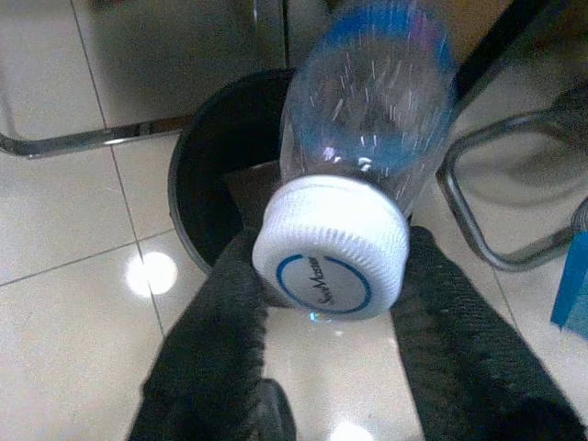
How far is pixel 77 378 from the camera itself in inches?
22.92

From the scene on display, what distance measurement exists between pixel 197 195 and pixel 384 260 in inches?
15.29

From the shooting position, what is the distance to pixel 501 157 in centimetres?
68.5

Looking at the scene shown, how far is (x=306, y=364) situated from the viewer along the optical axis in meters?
0.602

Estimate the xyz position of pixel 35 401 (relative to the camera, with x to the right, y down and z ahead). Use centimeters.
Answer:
(-41.5, 28.2, 57.4)

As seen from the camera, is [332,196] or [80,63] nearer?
[332,196]

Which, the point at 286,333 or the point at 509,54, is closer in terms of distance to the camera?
the point at 509,54

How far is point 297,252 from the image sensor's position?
0.068 metres

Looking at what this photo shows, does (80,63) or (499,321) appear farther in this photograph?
(80,63)

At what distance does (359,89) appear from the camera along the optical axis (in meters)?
0.094

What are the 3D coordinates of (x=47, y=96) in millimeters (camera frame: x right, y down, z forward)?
(-440, -219, 634)

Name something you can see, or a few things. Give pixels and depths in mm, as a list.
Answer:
- white cap [333,259]: 66 mm

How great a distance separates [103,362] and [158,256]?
187mm

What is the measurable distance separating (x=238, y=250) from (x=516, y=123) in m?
0.727

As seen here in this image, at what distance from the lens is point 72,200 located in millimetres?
619

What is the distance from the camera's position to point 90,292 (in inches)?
23.73

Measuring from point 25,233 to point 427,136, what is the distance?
71.0 centimetres

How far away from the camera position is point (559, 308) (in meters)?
0.284
